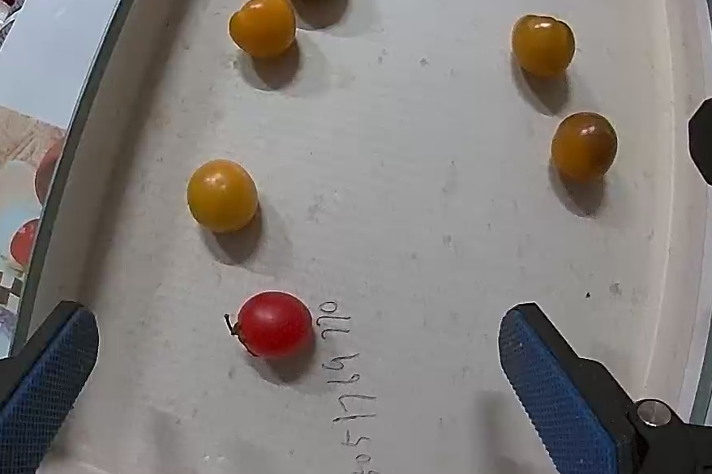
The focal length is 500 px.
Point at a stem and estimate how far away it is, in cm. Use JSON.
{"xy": [234, 327], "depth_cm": 13.9}
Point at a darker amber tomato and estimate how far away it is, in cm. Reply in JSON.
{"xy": [583, 146], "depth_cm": 13.8}
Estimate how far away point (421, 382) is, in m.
0.14
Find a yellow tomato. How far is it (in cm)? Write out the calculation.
Pixel: (263, 24)
Opposite edges: (228, 32), (296, 23)
Span in the image = sqrt((296 - 228)**2 + (32 - 23)**2) = 69 px
True span ~ 2.2 cm
Distance from the camera = focal length * true span / span in the image = 500 * 2.2 / 69 = 15.9 cm
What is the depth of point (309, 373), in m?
0.14
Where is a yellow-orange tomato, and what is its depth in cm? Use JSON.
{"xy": [222, 194], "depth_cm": 14.2}
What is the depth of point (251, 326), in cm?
13.4
